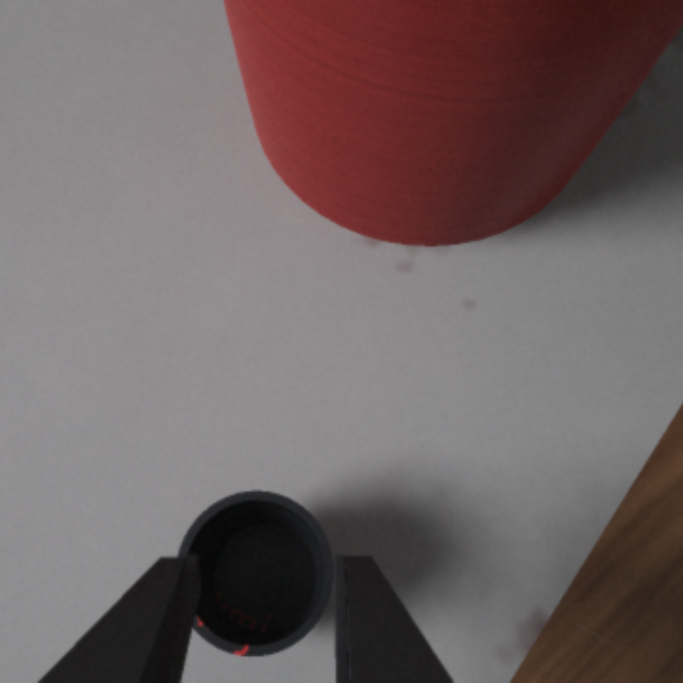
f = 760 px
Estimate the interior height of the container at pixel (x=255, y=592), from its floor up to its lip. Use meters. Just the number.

0.029

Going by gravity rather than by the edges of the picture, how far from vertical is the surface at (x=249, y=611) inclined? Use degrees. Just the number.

90

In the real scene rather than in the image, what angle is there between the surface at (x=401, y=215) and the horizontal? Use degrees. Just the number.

86

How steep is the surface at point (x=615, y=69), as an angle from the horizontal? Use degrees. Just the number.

87

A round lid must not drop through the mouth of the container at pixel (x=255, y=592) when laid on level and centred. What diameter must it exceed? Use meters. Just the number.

0.028

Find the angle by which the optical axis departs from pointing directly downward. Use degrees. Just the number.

19

